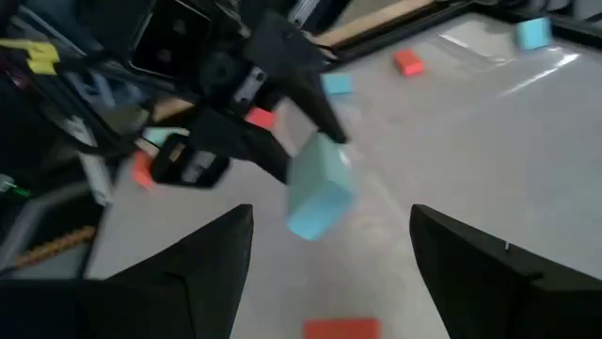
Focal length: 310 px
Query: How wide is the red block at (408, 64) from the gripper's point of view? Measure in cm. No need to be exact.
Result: 3 cm.
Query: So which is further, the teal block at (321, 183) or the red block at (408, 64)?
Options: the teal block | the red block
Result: the red block
